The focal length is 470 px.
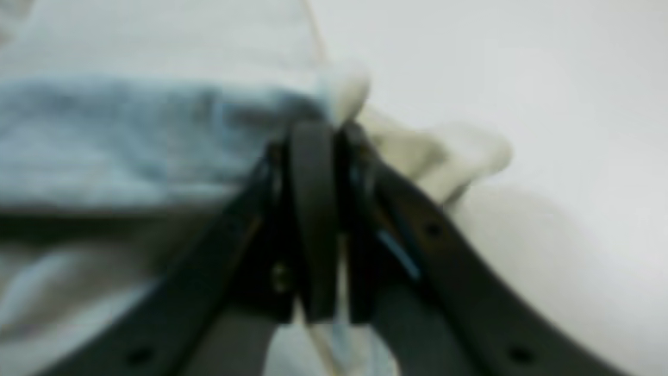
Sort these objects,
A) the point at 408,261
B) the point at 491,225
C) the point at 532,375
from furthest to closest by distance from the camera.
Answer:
1. the point at 491,225
2. the point at 408,261
3. the point at 532,375

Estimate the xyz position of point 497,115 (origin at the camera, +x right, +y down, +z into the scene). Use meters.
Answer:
(0.070, -0.031, 0.201)

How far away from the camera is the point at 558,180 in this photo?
0.627 feet

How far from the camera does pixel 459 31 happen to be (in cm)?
21.4

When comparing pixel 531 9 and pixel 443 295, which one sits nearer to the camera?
pixel 443 295

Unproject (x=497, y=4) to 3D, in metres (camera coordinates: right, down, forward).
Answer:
(0.075, -0.083, 0.216)

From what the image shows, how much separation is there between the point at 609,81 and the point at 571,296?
92mm

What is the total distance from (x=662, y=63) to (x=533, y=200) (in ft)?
0.271

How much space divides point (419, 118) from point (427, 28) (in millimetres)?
45

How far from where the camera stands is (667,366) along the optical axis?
16.8 centimetres

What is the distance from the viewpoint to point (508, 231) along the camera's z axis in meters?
0.188

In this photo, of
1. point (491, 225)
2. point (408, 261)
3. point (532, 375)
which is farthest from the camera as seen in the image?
point (491, 225)

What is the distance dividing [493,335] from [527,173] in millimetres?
148

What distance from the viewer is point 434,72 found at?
210 mm

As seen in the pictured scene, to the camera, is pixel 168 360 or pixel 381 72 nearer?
pixel 168 360

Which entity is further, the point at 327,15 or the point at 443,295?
the point at 327,15

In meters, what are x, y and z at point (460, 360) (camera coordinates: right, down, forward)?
(0.016, 0.022, 0.061)

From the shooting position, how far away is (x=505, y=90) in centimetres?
20.3

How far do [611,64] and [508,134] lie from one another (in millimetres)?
55

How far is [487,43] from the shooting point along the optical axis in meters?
0.210

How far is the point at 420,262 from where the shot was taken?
75 mm

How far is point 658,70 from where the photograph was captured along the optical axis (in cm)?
19.8
